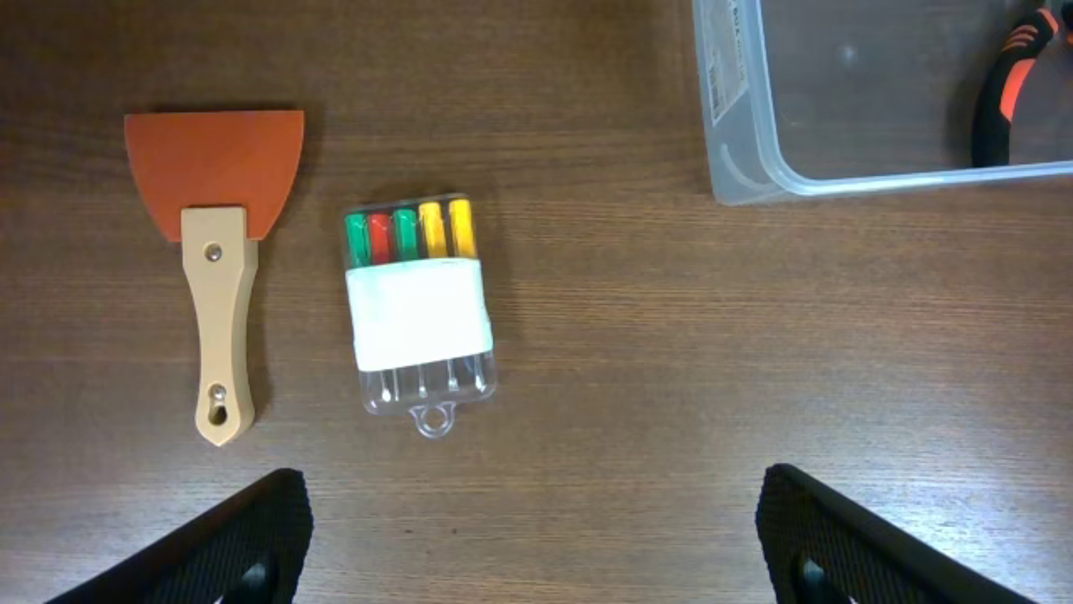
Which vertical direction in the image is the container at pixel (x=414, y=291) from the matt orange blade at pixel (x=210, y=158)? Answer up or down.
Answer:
Down.
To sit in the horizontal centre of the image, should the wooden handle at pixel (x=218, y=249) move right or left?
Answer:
Right.
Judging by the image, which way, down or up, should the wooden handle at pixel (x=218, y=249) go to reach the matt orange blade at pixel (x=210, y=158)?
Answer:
Up.
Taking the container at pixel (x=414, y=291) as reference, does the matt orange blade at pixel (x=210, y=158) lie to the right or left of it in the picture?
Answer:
Left.
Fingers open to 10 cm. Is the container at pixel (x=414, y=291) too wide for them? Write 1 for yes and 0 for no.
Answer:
0
